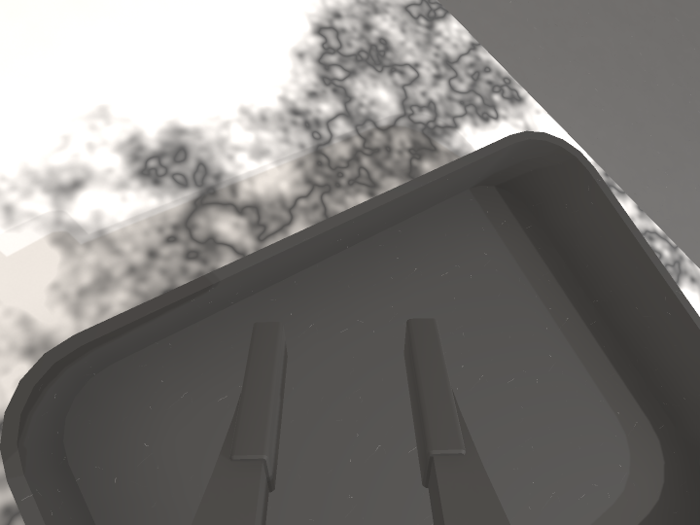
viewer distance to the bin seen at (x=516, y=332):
25.7 cm
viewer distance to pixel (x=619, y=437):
25.3 cm
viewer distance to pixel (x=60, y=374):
17.2 cm
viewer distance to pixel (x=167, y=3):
27.3 cm
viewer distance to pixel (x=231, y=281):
19.0 cm
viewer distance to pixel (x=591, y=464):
24.4 cm
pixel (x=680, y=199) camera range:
122.9 cm
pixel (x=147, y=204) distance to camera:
23.6 cm
